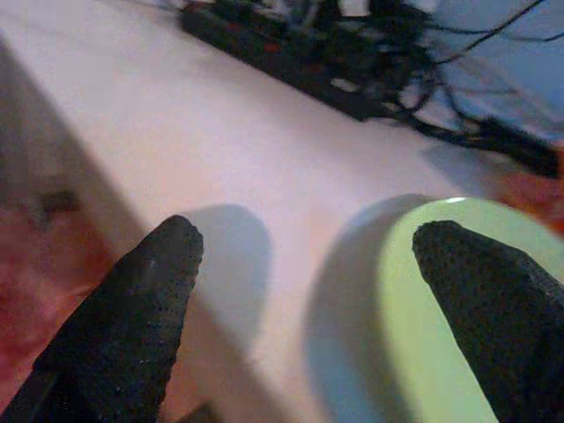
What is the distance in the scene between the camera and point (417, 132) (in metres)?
0.404

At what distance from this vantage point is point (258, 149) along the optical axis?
0.241 m

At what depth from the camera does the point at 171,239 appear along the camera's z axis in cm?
8.6

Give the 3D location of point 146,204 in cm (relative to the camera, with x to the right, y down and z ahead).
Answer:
(-6.3, -0.5, 16.6)

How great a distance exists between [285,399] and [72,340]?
0.251ft

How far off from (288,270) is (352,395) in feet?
0.188

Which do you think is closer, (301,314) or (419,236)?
(419,236)

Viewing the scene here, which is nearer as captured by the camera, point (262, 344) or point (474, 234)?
point (474, 234)

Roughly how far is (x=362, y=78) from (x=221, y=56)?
0.153 meters

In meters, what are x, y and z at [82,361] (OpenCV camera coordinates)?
(-0.031, 0.022, 0.055)

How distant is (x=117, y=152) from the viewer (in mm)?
190

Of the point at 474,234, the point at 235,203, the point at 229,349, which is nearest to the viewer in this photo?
the point at 474,234

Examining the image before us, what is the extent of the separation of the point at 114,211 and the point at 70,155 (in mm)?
55

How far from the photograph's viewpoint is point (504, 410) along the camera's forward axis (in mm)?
66

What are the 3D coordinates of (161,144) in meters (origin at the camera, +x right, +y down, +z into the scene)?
(-0.071, -0.043, 0.208)

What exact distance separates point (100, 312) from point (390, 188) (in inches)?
9.20

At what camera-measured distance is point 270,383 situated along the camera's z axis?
117 millimetres

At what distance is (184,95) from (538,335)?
264mm

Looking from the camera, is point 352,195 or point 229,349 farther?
point 352,195

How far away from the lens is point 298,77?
14.38 inches

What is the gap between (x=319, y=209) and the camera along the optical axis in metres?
0.207

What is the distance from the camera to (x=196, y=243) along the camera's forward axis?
0.320 ft

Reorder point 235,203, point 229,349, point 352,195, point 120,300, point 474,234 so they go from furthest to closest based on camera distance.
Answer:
point 352,195 > point 235,203 > point 229,349 > point 474,234 > point 120,300
